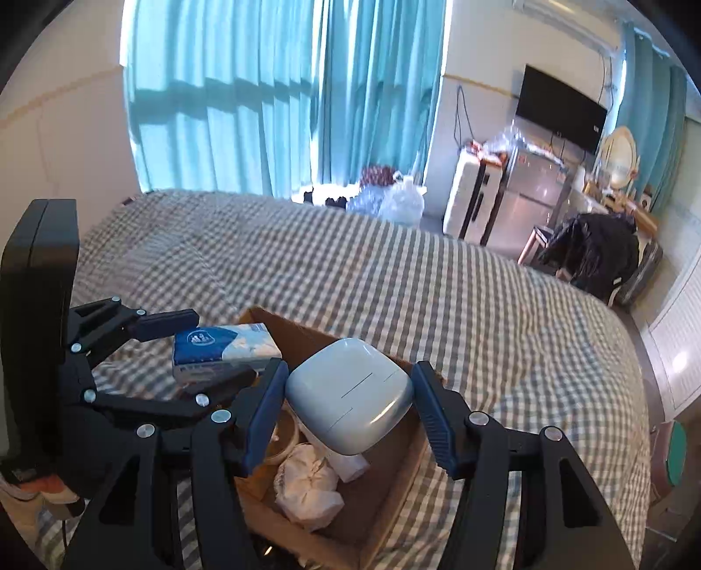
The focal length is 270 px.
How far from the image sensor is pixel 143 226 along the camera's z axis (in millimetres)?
553

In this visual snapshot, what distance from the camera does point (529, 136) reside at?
53.85 inches

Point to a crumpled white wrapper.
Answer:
(308, 487)

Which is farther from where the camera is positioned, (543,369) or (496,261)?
(496,261)

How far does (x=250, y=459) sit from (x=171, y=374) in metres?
0.316

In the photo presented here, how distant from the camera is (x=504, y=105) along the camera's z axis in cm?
132.1

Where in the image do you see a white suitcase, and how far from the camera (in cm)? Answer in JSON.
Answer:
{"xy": [471, 197], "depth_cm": 152.0}

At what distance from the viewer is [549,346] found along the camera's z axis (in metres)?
0.367

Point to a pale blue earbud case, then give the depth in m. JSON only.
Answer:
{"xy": [351, 401], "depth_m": 0.096}

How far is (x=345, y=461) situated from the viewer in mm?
203

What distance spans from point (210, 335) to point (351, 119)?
7.238 ft

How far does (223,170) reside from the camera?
3.733 feet

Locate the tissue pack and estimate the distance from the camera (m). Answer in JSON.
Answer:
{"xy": [223, 351], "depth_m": 0.155}

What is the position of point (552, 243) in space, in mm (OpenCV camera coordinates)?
(873, -222, 917)

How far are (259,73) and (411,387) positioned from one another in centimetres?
158.8

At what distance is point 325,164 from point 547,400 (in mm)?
2299

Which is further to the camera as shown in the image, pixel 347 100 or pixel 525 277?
pixel 347 100

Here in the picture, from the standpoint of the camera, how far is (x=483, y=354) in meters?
0.355

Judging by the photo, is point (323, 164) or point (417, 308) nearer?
point (417, 308)

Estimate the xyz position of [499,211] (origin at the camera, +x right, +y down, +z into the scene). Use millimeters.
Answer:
(992, -558, 1549)

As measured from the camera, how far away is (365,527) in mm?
204
